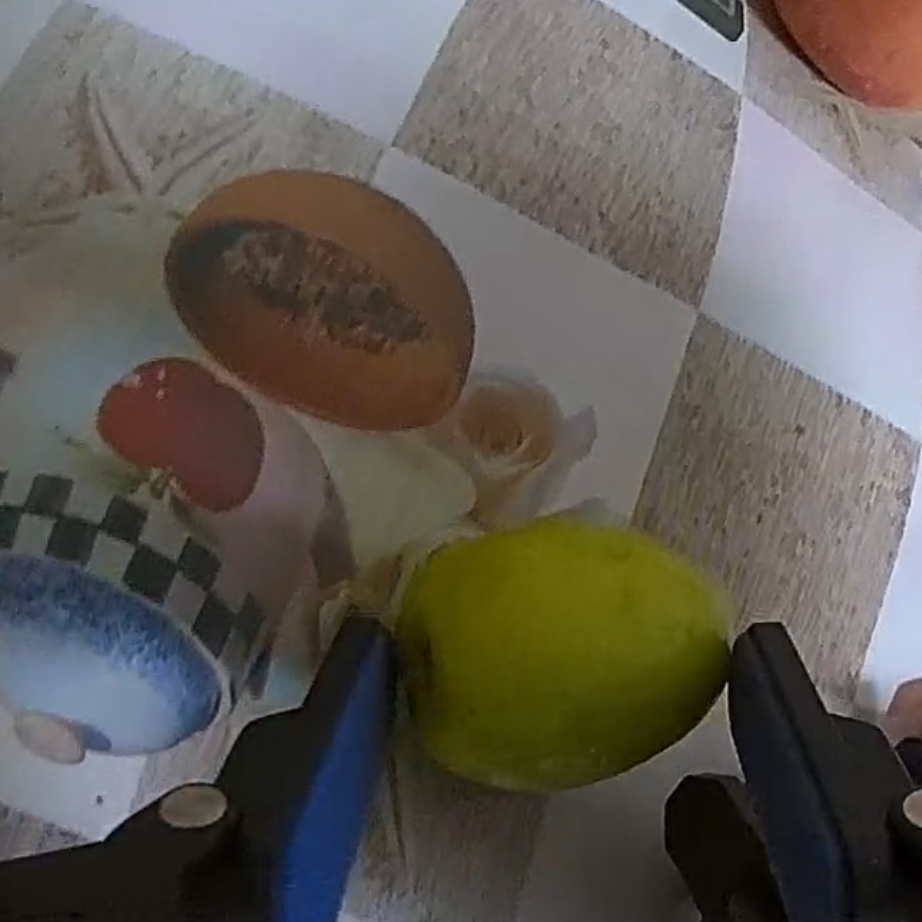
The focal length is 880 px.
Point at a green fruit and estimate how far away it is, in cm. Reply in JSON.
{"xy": [564, 650], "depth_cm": 10.5}
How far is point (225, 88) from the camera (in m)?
0.13
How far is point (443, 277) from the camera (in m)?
0.14
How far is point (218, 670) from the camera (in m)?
0.12
